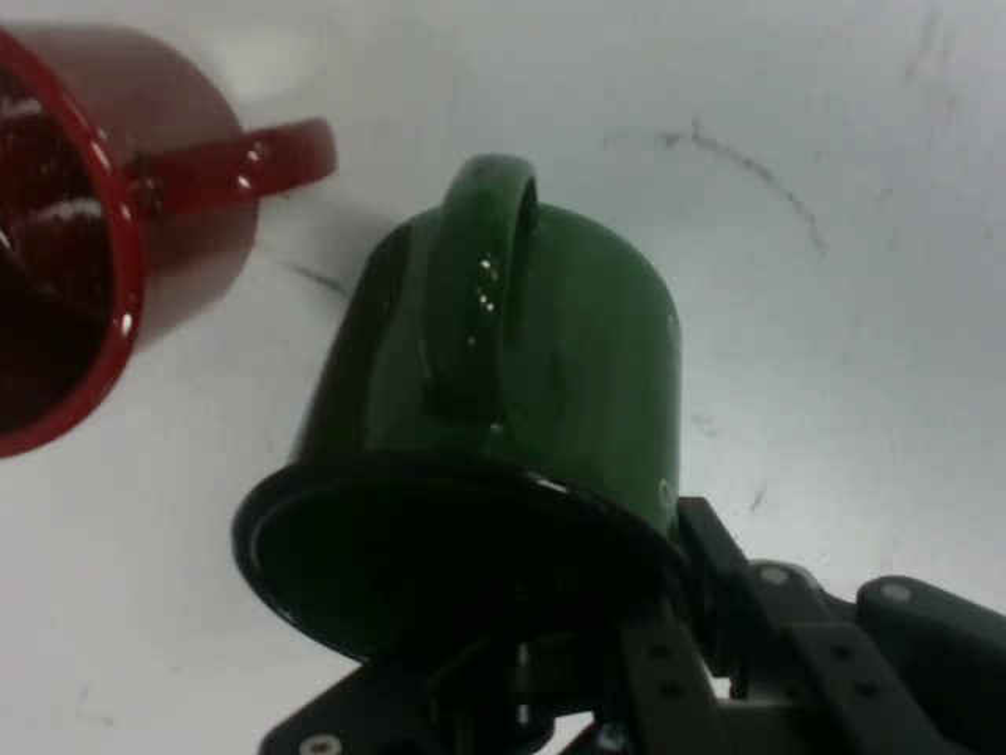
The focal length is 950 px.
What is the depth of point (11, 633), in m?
0.339
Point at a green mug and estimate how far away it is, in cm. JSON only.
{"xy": [445, 394], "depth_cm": 13.1}
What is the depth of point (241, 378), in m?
0.296
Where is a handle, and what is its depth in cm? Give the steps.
Pixel: (271, 161)
Edges: (138, 191), (334, 148)
Apparent size = sqrt((334 - 138)^2 + (191 - 148)^2) = 201 px
Actual size ≈ 4.8 cm
Distance = focal length * actual size / apparent size = 950 * 4.8 / 201 = 22.7 cm
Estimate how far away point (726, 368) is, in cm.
27.8
